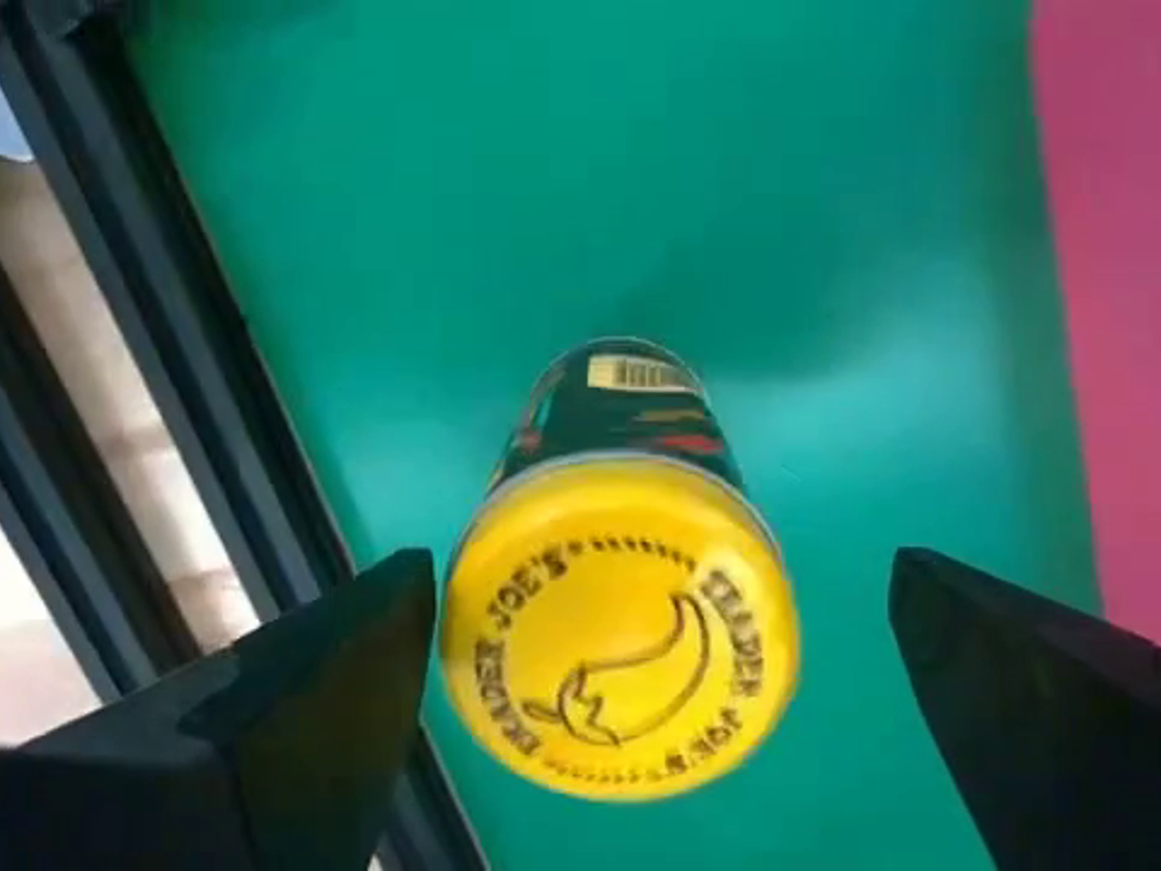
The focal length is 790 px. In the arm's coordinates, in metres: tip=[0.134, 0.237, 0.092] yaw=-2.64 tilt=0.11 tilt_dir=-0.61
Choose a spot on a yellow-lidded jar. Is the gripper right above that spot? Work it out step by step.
Yellow-lidded jar: pixel (617, 635)
Spot straight below the gripper: (667, 579)
Offset right in the image ≈ -0.007 m
Offset up in the image ≈ -0.004 m
Image right, in the arm's axes = (cos(yaw), sin(yaw)) = (cos(-2.64), sin(-2.64)) = (-0.877, -0.481)
Image up, in the arm's axes = (-sin(yaw), cos(yaw)) = (0.481, -0.877)
Move = offset right * image right + offset up * image up = -0.007 * (-0.877, -0.481) + (-0.004) * (0.481, -0.877) = (0.004, 0.007) m
Target = tip + move = (0.134, 0.237) + (0.004, 0.007) = (0.138, 0.244) m
Length of the move = sqrt(0.004^2 + 0.007^2) = 0.008 m
Lined up (within 0.02 m)? 0.008 < 0.02, so yes
